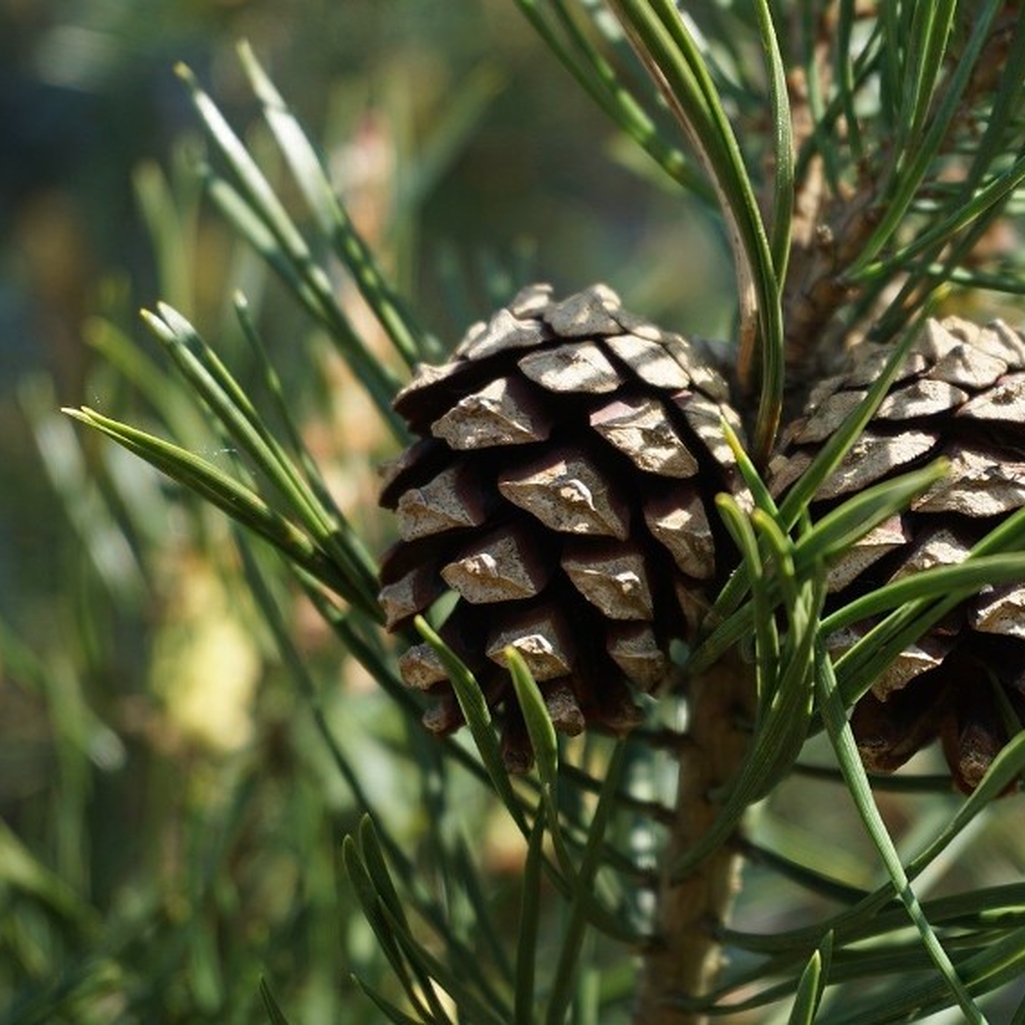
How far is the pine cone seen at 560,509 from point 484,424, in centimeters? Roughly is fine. 1 centimeter.
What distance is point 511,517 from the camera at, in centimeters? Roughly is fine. 24 centimeters.
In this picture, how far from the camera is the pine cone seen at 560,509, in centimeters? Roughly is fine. 23 centimeters.
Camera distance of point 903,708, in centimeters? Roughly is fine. 23 centimeters.
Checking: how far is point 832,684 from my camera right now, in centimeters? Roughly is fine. 22 centimeters.
